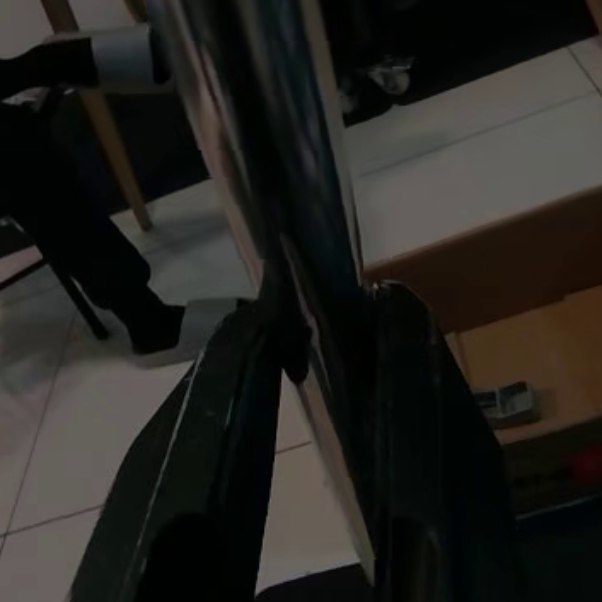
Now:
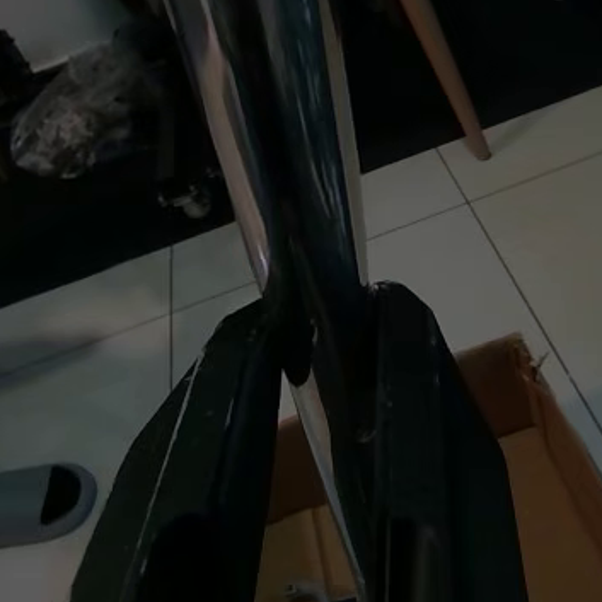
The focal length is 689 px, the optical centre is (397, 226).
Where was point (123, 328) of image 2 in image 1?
hidden
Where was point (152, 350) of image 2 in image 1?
hidden
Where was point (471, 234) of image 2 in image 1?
[601, 116]
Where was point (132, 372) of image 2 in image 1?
hidden
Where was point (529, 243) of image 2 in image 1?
out of view
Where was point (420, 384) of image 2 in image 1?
on the gripper
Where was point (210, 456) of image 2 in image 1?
on the gripper
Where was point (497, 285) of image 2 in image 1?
out of view
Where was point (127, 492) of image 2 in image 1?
on the gripper
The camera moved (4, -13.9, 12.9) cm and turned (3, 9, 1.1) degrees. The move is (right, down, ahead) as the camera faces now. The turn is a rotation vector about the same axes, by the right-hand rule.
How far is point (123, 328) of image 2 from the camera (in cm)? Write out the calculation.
In image 1: hidden, so can't triangulate
Depth by eye ≈ 109.7 cm
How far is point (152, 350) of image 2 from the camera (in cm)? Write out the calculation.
In image 1: hidden, so can't triangulate
Depth by eye ≈ 104.7 cm
